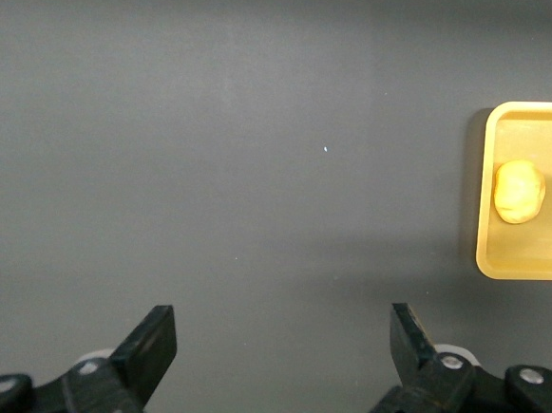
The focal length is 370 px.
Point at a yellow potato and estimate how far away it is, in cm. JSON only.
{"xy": [520, 182], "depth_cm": 51.5}
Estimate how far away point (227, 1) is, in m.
0.535
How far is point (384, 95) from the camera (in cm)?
55.0
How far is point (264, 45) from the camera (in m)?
0.543
